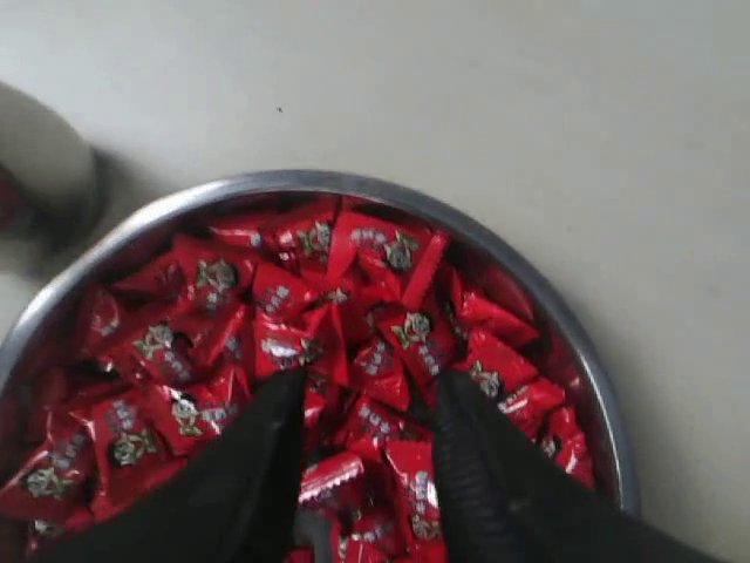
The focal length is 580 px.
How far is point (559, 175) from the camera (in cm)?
24.6
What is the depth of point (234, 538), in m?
0.063
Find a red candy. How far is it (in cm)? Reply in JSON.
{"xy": [493, 364], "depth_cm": 21.5}
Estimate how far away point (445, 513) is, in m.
0.106
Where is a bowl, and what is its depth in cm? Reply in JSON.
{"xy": [566, 357], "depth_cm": 20.3}
